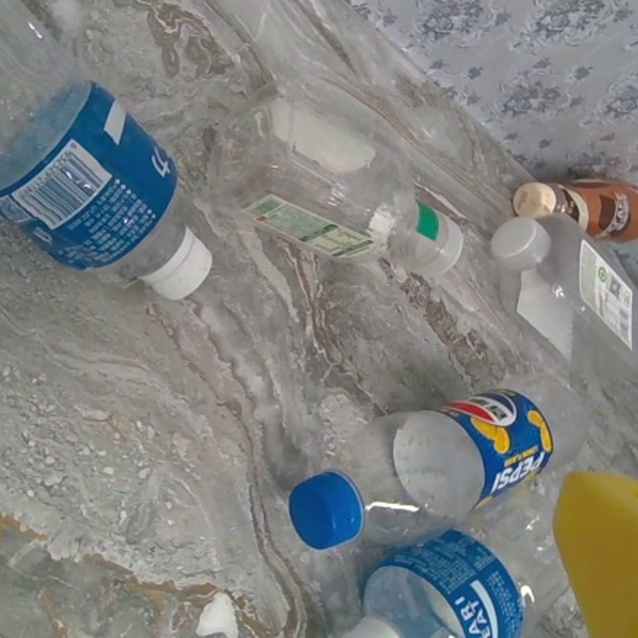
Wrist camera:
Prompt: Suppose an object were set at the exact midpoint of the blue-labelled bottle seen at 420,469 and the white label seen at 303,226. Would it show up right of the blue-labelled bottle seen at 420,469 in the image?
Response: no

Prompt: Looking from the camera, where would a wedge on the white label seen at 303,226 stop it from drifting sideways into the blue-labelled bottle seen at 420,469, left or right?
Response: right

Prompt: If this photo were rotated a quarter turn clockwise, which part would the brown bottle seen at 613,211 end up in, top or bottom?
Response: bottom

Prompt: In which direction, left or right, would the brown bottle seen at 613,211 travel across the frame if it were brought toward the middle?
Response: left

